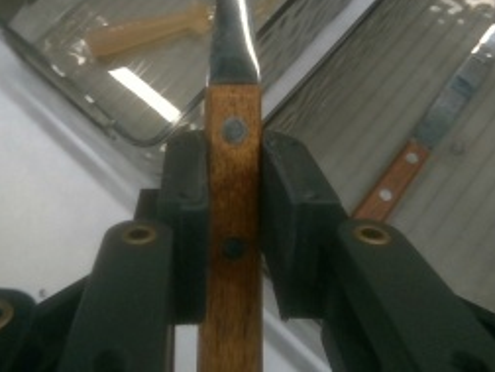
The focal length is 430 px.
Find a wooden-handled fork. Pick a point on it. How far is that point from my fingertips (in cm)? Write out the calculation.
Where the fingertips would meet: pixel (227, 160), depth ≈ 11.2 cm
Wooden-handled fork: pixel (230, 158), depth ≈ 8.6 cm
Ahead = object depth - fingertip depth = 8.6 - 11.2 = -2.6 cm
Right of the fingertips ≈ -0.1 cm
Down from the fingertips ≈ -0.2 cm
Total distance = √(ahead² + right² + down²) = √((-2.6)² + (-0.1)² + (-0.2)²) = 2.6 cm
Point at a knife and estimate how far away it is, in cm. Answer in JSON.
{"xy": [429, 140], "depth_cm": 24.3}
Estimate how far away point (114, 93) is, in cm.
27.8
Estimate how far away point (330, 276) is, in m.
0.069
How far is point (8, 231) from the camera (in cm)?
25.0
